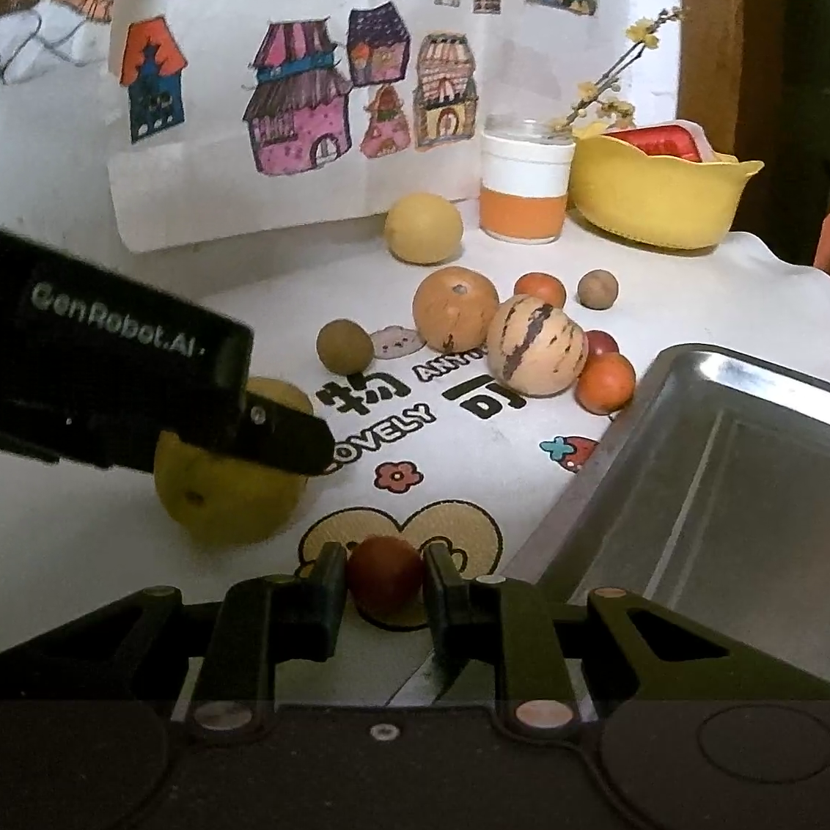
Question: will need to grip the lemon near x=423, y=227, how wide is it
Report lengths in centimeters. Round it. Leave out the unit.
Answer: 6

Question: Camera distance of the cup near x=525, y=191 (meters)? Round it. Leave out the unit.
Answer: 0.43

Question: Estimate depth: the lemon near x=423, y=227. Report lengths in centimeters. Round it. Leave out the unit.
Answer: 39

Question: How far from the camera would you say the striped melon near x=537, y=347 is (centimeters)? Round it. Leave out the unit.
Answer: 24

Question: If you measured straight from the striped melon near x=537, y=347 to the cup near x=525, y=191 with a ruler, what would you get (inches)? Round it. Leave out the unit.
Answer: 10

